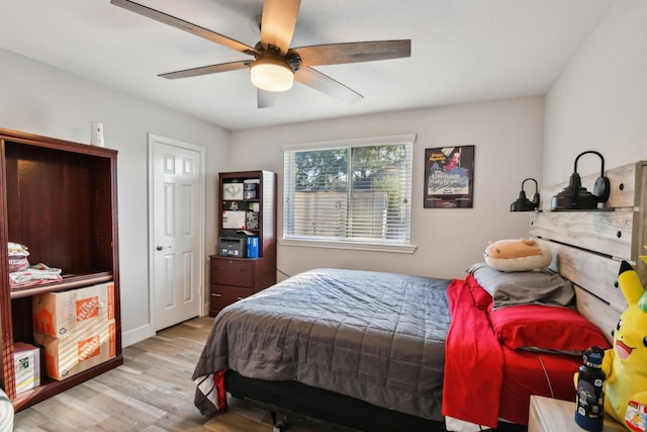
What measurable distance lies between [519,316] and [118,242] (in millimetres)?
3110

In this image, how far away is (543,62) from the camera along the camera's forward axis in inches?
82.9

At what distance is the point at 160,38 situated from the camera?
1889 mm

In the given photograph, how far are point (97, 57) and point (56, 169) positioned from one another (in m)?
0.99

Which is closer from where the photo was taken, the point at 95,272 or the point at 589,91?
the point at 589,91

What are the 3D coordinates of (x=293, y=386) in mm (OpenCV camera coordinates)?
(-176, 1010, 1688)

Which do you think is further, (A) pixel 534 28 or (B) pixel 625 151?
(A) pixel 534 28

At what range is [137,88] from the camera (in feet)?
8.81

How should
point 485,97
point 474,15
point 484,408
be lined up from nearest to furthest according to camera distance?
point 484,408 → point 474,15 → point 485,97

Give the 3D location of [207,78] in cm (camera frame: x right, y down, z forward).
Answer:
(-99, -118, 245)

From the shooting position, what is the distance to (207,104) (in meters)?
3.08

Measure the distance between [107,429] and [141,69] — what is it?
2571mm

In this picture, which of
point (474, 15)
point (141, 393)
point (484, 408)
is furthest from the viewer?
point (141, 393)

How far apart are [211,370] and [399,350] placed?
1.20 metres

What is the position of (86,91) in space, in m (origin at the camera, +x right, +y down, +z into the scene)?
(-2.07, -1.09, 2.49)

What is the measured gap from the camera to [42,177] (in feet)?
7.48

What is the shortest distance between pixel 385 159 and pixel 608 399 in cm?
267

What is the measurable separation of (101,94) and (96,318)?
1966 mm

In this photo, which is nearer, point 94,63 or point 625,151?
point 625,151

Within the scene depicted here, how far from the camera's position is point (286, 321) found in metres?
1.76

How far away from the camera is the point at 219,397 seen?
189 centimetres

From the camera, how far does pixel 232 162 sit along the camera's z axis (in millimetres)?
4160

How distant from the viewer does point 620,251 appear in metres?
1.26
